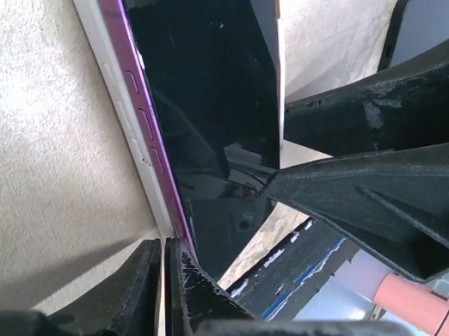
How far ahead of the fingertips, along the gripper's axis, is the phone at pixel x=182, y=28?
About 2.9 cm.
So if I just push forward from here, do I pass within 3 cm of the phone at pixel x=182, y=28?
No
